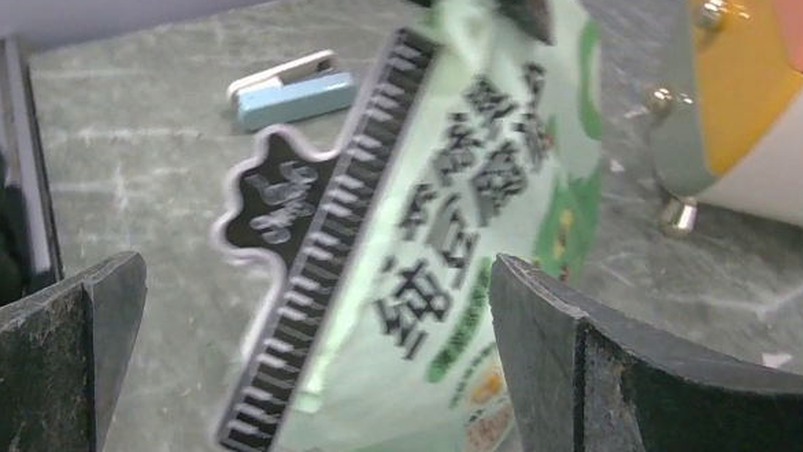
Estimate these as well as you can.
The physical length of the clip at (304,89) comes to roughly 10.4 cm.
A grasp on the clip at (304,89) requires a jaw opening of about 5.0 cm.
